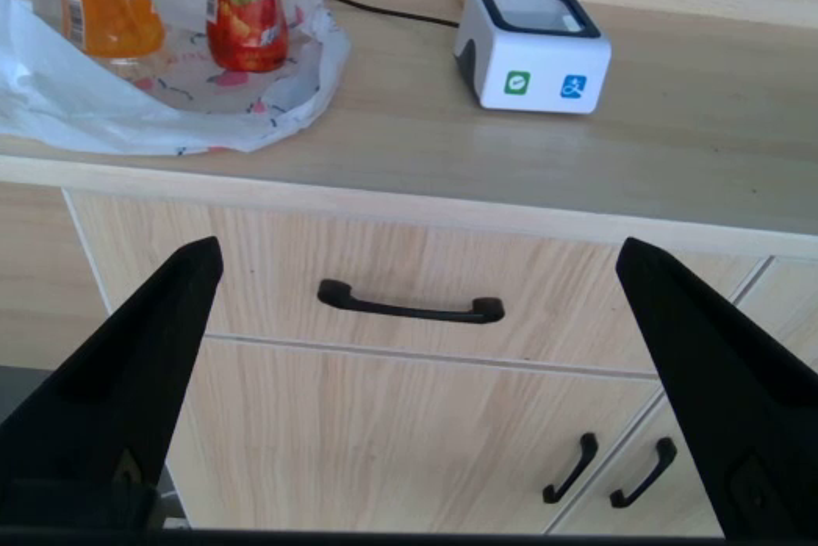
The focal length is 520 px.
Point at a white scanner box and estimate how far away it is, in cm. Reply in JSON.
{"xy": [534, 50], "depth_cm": 37.4}
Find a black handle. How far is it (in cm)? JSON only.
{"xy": [485, 313], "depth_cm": 35.6}
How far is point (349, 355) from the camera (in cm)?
40.7
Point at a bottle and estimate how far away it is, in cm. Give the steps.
Pixel: (249, 30)
Edges: (207, 27), (287, 27)
Size in pixels = 287 - 207 = 80 px
Real size ~ 6.0 cm
Distance = focal length * real size / size in pixels = 520 * 6.0 / 80 = 39.0 cm
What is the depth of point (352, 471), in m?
0.532
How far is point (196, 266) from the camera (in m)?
0.113
